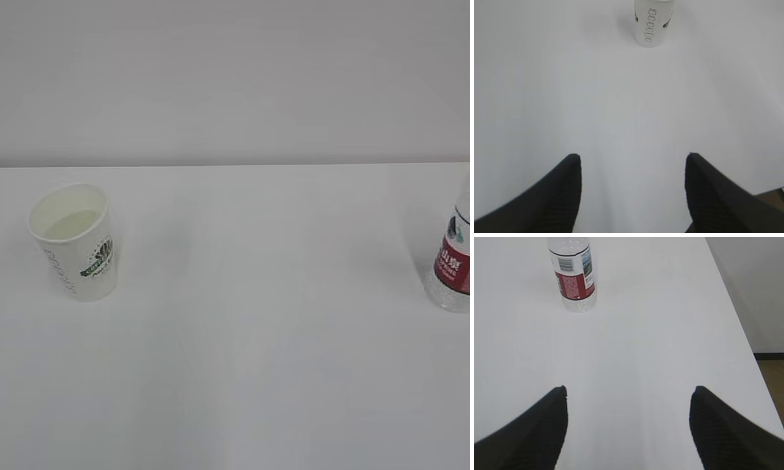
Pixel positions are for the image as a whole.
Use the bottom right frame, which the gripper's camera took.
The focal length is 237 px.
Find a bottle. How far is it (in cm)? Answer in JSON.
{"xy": [573, 275], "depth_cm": 37.2}
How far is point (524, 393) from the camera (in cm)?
34.8
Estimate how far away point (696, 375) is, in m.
0.38
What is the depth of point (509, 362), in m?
0.37
